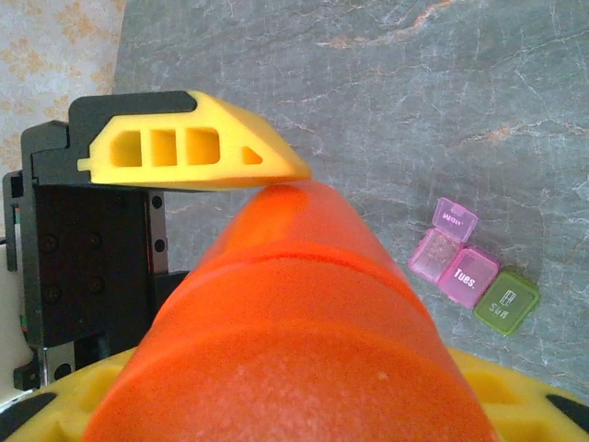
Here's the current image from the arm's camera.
Judging from the image, one of the containers is about 41 millimeters long.
From the lens, the containers are about 262 millimeters away.
